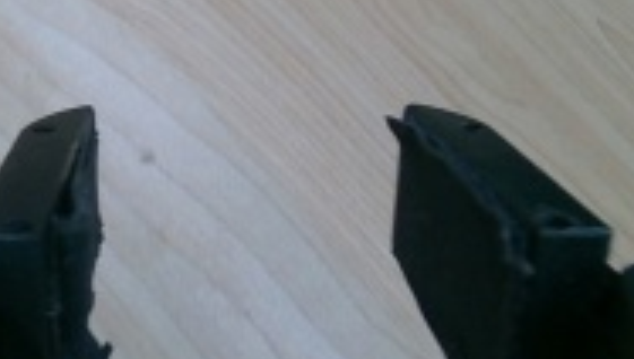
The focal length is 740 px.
The distance from the camera to the surface at (354, 353) minus the distance to the surface at (493, 235) comes out to 12.0 centimeters.
The camera sees the surface at (62, 164) at a depth of 8.3 centimeters.
The z-distance from the camera to the surface at (249, 262) is 20.0 centimeters.
Between the surface at (222, 353) and the surface at (476, 69), the one that lies farther from the camera is the surface at (476, 69).
The surface at (503, 326) lies at roughly 8.0 centimeters from the camera.
distance from the surface at (62, 164) to the surface at (493, 235) is roughly 4.8 centimeters
Measured point to point, the surface at (476, 69) and the surface at (222, 353) are 13.6 centimeters apart.
